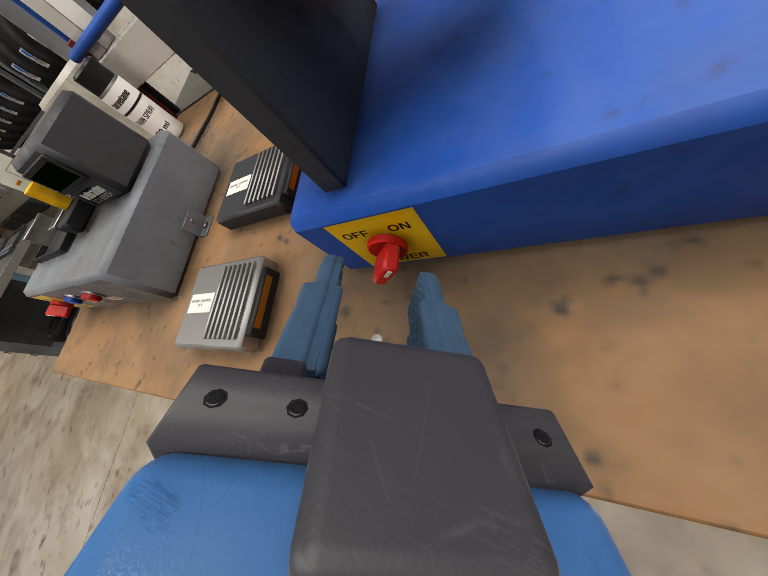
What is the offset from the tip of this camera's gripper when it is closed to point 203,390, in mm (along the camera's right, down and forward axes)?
(-37, 25, -95)

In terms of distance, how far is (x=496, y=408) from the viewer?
0.049 m

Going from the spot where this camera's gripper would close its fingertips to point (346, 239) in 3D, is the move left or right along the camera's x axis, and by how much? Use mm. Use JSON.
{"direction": "left", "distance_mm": 26}

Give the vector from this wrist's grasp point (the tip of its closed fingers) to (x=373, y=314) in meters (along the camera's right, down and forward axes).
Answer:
(-0.006, 0.026, 0.098)

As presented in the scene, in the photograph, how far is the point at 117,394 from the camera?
230.3 cm

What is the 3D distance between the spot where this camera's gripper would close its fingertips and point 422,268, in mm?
98

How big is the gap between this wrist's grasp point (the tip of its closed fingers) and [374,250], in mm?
62

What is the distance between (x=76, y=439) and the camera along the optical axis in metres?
2.390

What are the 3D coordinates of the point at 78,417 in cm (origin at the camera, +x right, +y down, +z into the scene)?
(-272.7, 115.6, 251.0)

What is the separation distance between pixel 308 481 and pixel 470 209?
16.3cm

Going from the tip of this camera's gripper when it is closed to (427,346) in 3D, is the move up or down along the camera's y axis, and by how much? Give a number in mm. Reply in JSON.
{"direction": "down", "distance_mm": 24}

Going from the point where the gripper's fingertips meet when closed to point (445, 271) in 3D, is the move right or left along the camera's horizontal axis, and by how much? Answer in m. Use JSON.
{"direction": "right", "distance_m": 0.055}

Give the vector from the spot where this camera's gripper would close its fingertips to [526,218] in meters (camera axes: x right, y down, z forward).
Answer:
(0.090, -0.041, 0.013)

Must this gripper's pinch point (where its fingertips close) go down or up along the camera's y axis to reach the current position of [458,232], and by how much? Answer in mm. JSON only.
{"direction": "up", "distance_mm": 36}

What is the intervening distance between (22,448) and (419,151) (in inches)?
194.91

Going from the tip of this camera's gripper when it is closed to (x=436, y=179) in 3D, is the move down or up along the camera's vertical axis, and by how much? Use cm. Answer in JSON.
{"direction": "up", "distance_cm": 5.9}

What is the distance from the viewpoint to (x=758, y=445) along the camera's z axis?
129 mm

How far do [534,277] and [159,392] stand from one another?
1.564ft

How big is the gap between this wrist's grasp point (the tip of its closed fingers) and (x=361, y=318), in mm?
109

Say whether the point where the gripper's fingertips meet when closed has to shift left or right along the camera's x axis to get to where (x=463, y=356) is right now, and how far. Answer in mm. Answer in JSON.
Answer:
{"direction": "right", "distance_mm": 20}
